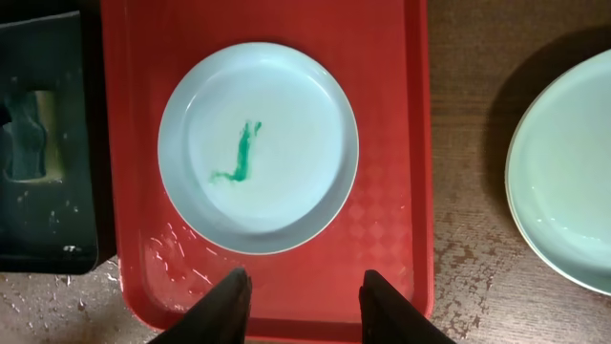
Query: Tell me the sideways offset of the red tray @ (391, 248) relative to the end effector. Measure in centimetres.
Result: Right by 7.8 cm
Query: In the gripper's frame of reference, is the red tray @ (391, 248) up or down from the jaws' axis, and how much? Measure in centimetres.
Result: Down by 10.5 cm
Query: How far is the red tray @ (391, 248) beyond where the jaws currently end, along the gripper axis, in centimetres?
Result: 14.9 cm
